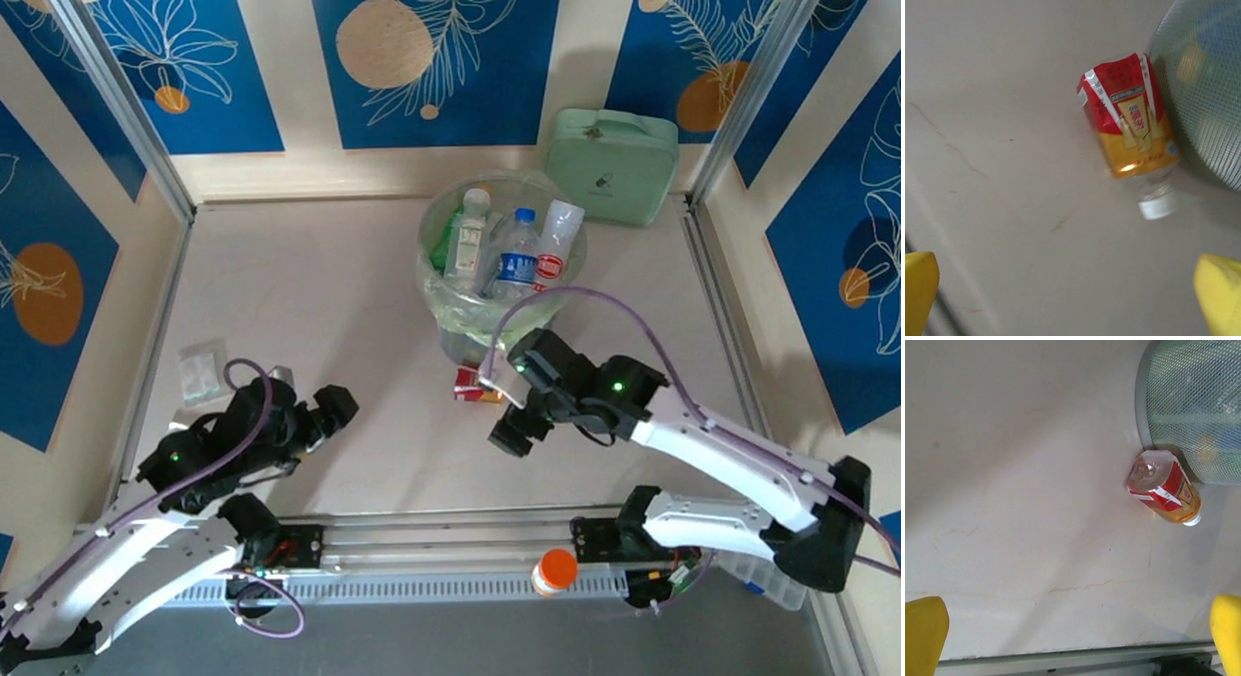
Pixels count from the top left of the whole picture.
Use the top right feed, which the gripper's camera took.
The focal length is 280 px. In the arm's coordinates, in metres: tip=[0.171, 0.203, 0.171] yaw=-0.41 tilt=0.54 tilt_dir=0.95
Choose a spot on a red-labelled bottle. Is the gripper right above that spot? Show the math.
Red-labelled bottle: at (1131, 133)
Where the gripper would land: (1044, 215)
Error right in the picture: about 0.061 m
Error up in the picture: about 0.066 m
Picture right, in the arm's axes = (cos(yaw), sin(yaw)) = (cos(-0.41), sin(-0.41)) = (0.917, -0.399)
Picture up, in the arm's axes = (-sin(yaw), cos(yaw)) = (0.399, 0.917)
Move = error right * picture right + error up * picture up = 0.061 * (0.917, -0.399) + 0.066 * (0.399, 0.917) = (0.082, 0.036) m
New position = tip + move = (0.171, 0.203) + (0.082, 0.036) = (0.253, 0.239) m
Distance to move = sqrt(0.082^2 + 0.036^2) = 0.090 m
Lined up (within 0.02 m)? 0.090 >= 0.02, so no
